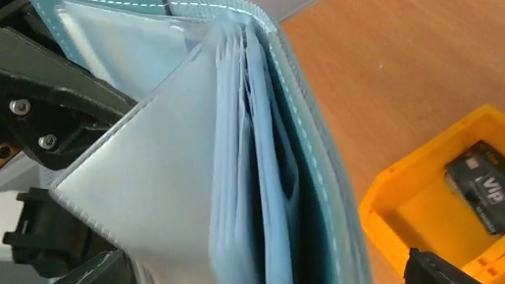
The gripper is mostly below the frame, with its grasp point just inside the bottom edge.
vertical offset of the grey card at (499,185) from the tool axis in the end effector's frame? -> Shift 141mm down.
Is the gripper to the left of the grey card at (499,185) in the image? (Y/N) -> Y.
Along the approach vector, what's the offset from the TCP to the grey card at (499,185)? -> I'd say 255mm.
